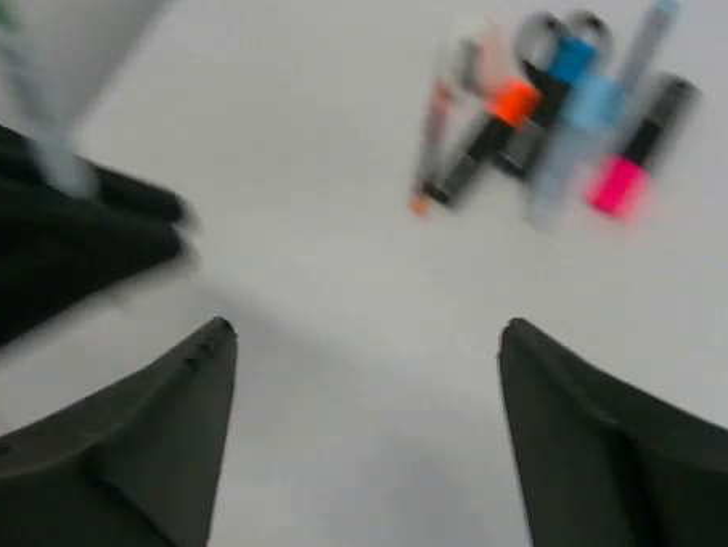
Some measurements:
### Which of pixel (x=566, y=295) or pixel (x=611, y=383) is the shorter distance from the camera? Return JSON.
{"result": "pixel (x=611, y=383)"}

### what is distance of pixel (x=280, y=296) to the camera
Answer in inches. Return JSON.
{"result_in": 18.8}

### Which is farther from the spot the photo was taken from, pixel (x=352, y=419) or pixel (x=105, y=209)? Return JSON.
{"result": "pixel (x=352, y=419)"}

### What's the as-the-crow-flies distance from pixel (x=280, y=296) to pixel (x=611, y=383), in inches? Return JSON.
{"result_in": 15.4}

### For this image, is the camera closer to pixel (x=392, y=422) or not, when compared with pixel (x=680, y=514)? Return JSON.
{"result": false}

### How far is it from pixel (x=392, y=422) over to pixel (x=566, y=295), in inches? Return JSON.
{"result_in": 5.3}

